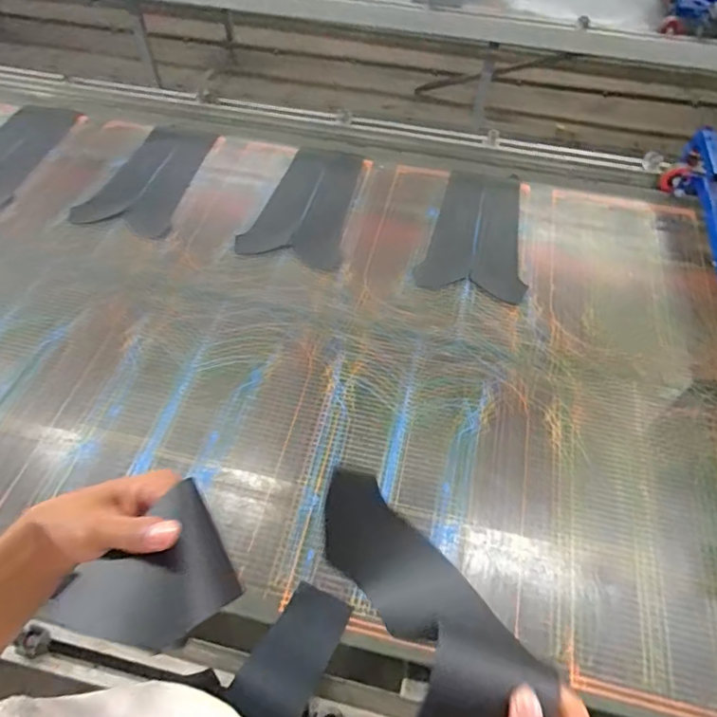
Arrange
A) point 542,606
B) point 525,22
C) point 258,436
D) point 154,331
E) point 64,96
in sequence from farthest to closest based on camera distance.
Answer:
point 525,22, point 64,96, point 154,331, point 258,436, point 542,606

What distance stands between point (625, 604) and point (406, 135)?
1.146 metres

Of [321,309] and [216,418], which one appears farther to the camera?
[321,309]

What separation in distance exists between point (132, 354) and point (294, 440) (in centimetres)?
34.3

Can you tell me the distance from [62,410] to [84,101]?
91.9cm

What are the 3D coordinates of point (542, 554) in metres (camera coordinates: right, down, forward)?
(0.271, 0.288, 0.792)

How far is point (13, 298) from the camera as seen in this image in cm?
103.4

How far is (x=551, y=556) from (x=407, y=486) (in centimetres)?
23.2

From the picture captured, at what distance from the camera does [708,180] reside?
1.196 m

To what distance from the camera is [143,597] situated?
1.009 feet

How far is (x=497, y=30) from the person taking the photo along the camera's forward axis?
1976 millimetres

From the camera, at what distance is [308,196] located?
1.232 m

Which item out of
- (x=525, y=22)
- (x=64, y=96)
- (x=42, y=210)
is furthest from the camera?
(x=525, y=22)

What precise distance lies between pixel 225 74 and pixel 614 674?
9.098 ft

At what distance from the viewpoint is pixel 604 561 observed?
78.6 centimetres

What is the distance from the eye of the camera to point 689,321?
1054mm

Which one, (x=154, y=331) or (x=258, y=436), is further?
(x=154, y=331)

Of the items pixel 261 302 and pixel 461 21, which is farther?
pixel 461 21

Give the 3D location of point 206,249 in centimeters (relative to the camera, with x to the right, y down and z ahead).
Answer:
(-31.8, -22.7, 112.4)

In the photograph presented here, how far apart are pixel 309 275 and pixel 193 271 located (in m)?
0.237

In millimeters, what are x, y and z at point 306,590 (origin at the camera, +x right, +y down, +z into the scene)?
(-73, 327, 758)

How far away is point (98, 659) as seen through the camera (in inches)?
27.11

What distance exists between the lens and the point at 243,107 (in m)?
1.344
